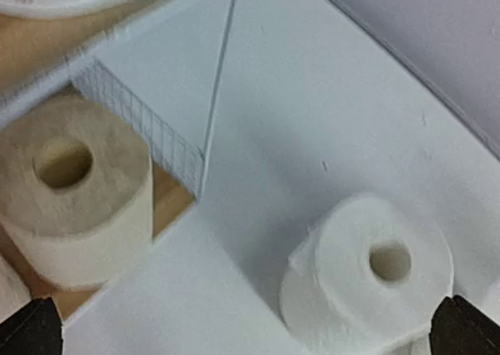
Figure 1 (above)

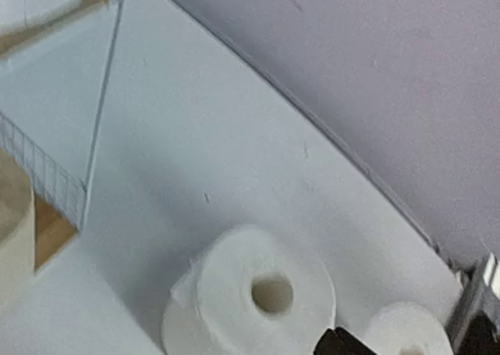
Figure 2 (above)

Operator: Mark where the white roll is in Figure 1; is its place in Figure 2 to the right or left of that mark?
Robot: left
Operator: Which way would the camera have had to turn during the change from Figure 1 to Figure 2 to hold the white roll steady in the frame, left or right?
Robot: left
